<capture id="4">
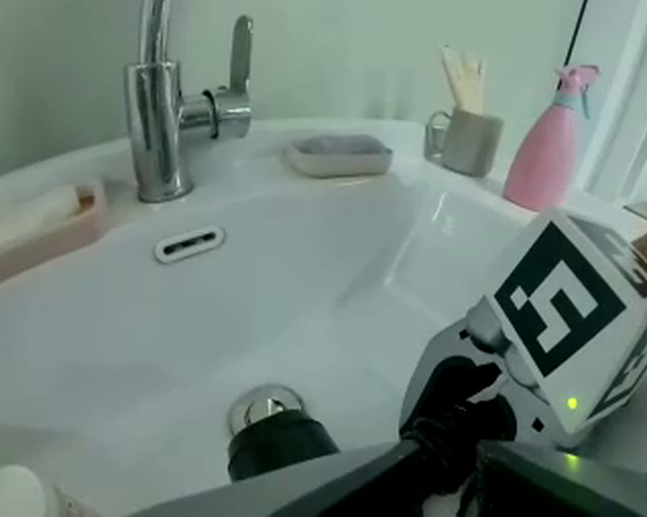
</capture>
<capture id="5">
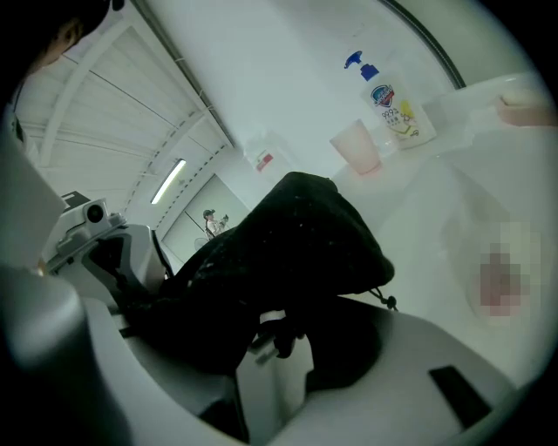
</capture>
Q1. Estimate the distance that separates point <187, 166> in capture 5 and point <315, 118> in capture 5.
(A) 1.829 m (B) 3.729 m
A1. B

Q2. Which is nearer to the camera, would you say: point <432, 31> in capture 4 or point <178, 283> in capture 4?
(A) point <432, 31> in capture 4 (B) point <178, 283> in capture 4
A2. B

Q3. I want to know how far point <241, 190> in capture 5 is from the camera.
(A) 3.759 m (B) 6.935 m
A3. A

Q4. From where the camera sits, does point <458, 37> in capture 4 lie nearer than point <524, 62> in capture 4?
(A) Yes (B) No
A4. A

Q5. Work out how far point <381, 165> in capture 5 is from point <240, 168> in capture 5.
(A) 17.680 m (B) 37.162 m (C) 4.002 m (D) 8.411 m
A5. C

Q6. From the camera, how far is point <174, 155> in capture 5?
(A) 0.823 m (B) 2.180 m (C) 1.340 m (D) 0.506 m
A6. B

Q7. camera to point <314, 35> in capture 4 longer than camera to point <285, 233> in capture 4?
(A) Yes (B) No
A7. A

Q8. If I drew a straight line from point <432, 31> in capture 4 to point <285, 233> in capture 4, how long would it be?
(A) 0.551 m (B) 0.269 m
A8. A

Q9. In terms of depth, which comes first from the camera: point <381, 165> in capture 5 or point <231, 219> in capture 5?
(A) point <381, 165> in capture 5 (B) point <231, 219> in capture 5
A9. A

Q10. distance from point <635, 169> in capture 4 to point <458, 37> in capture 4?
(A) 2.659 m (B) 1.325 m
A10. A

